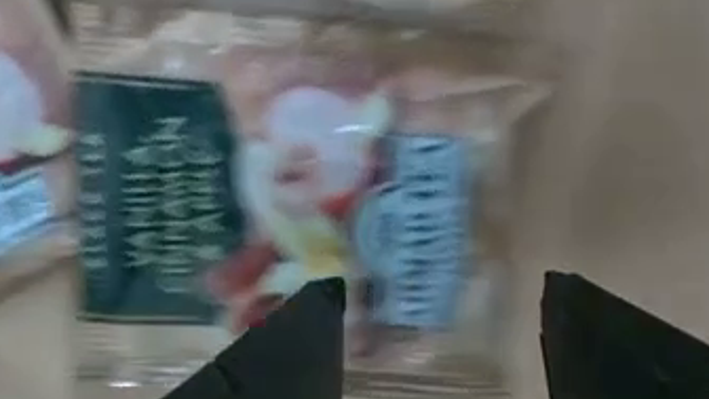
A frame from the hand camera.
Question: How far is the pale tea sachet located at <283, 218> from where the fingertips are? A rough figure will do.
Answer: ~3 cm

